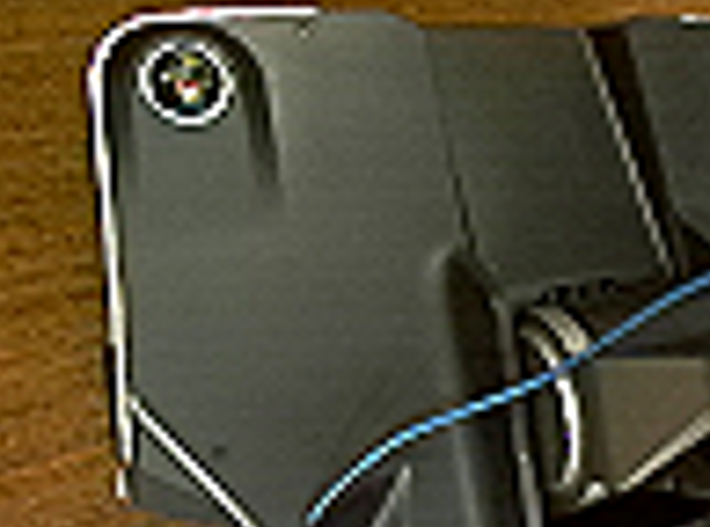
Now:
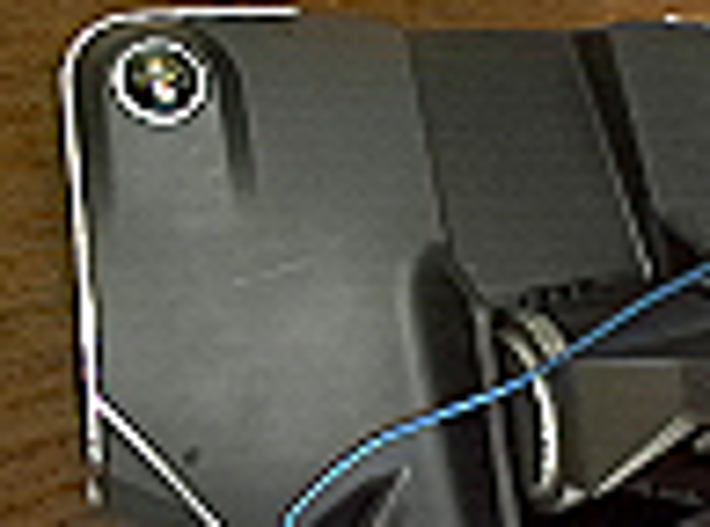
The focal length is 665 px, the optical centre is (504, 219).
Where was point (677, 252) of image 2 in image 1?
[697, 251]
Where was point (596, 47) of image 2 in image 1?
[611, 41]
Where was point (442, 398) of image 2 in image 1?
[465, 395]
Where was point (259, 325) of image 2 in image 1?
[285, 323]
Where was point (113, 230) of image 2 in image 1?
[142, 231]
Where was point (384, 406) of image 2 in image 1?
[408, 401]
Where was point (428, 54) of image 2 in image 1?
[445, 52]
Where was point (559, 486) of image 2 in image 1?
[582, 483]
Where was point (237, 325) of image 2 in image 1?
[263, 323]
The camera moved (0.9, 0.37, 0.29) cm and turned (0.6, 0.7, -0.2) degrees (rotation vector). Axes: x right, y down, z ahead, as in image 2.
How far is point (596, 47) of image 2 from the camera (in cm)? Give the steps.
In image 1: (611, 41)
Lens distortion: small
Corrected for the turn = (611, 41) rotated by (-0.6, -0.7, 0.2) degrees = (603, 49)
Shift in x = 603 - 596 = 7 px, too small to triangulate
Depth by eye ≈ 60.9 cm
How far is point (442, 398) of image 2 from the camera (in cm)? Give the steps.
In image 1: (465, 395)
Lens distortion: small
Corrected for the turn = (465, 395) rotated by (-0.6, -0.7, 0.2) degrees = (456, 402)
Shift in x = 456 - 442 = 14 px
Pixels from centre = 456 - 504 = -48 px
Depth = (focal length × move right - pixels from centre × move ahead) / shift = (665 × 0.9 - (-48) × 0.29) / 14 = (598.5 - (-13.92)) / 14 = 612.42 / 14 = 43.7 cm
